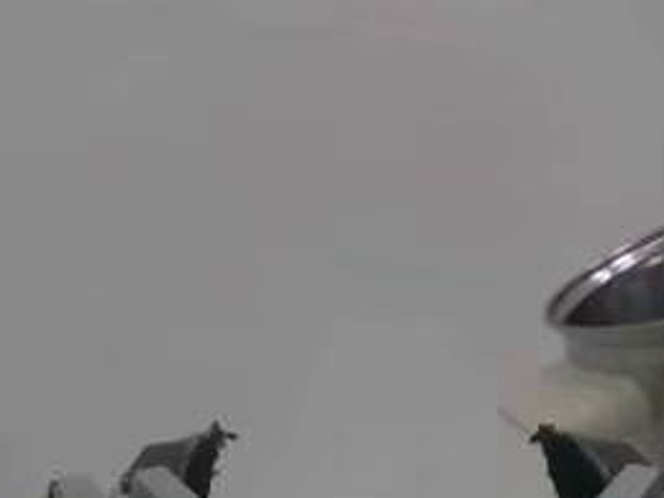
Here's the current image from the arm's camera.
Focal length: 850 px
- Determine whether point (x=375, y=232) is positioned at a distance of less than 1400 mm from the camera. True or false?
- True
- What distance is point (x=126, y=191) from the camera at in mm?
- It's 664 mm away.
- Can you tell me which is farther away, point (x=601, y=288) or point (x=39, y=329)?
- Point (x=39, y=329) is more distant.
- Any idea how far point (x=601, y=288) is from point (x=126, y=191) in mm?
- The distance is about 373 mm.
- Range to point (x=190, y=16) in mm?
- About 657 mm.
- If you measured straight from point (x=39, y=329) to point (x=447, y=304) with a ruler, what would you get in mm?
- That's roughly 330 mm.
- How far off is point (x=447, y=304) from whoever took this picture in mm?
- The camera is 706 mm from point (x=447, y=304).
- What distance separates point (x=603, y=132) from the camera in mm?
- It's 718 mm away.
